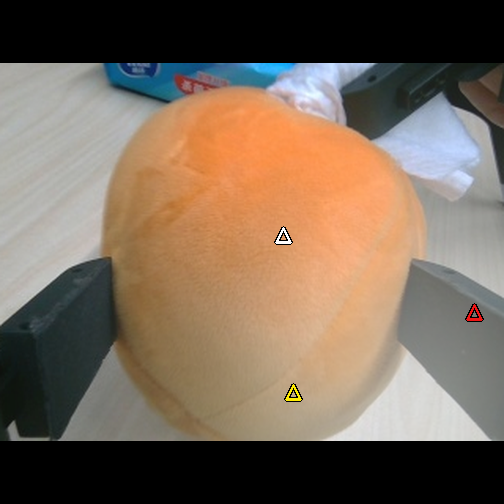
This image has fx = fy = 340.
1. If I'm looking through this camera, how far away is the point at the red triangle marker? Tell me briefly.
About 7 cm.
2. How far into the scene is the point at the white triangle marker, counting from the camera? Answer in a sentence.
I'd estimate 8 cm.
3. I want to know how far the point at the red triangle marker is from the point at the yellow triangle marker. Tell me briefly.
approx 4 cm
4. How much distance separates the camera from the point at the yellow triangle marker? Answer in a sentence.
It's roughly 9 cm from the lens.
